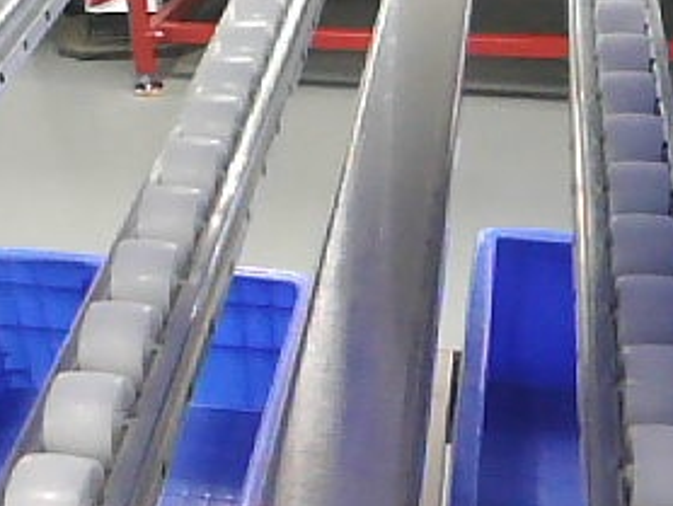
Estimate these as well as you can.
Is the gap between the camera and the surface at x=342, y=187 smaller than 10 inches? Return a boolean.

False

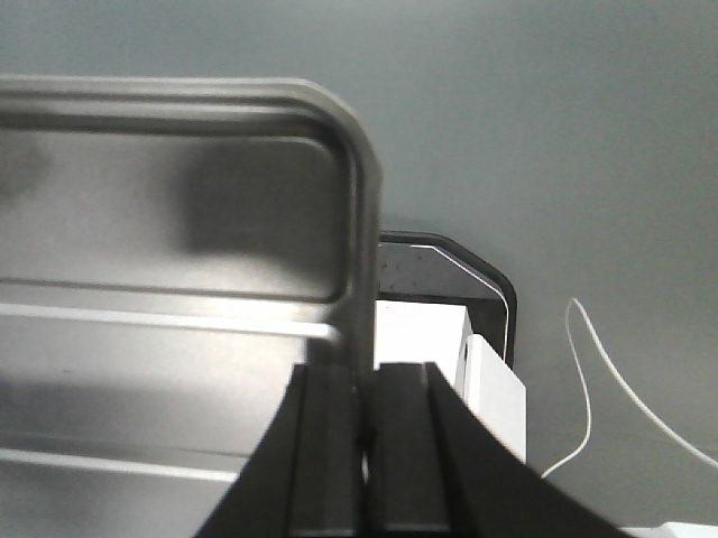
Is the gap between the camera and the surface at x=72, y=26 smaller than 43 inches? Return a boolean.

False

